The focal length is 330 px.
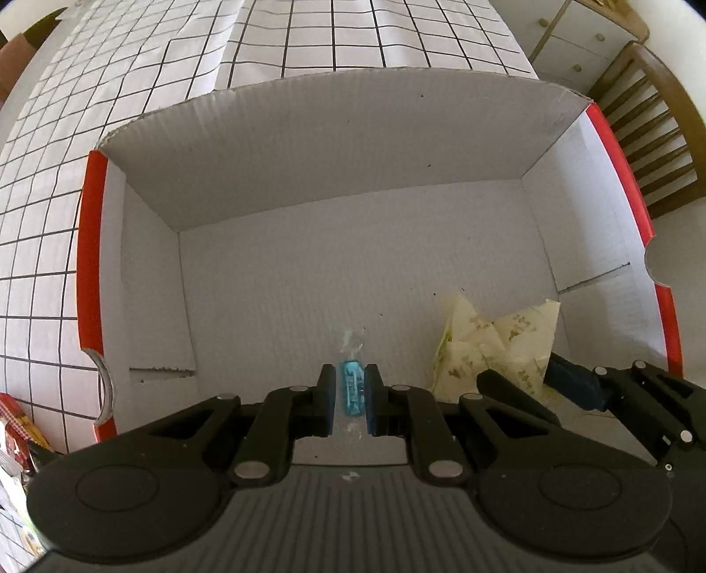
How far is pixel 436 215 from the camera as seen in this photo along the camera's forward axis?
22.5 cm

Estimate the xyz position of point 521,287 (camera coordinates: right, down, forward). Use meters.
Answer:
(0.126, -0.005, 0.221)

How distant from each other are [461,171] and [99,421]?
252 mm

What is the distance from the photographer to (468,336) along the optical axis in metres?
0.171

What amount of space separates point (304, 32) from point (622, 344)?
38.9 centimetres

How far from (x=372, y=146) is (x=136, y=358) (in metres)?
0.163

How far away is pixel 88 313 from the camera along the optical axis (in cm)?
9.6

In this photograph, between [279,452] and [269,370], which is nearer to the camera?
[279,452]

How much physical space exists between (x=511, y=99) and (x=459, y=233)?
104 millimetres

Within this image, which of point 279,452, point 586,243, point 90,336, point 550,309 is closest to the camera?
point 279,452

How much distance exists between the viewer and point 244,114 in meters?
0.126

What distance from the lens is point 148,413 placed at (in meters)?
0.122

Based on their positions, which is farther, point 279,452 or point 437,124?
point 437,124

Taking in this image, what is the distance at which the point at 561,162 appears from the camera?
0.595 ft

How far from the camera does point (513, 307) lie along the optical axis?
0.714ft

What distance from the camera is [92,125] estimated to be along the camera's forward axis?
22.4cm

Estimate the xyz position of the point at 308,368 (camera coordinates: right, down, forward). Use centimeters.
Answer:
(-2.6, 4.6, 19.9)

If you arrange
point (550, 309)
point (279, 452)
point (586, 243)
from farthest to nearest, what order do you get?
1. point (586, 243)
2. point (550, 309)
3. point (279, 452)

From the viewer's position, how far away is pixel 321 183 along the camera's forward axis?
200 mm

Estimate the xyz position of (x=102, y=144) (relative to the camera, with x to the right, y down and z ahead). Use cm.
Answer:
(-11.3, -6.8, 10.7)

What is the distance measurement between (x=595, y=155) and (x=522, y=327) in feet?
0.389

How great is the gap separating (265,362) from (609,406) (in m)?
0.195

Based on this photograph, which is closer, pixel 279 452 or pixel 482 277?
pixel 279 452
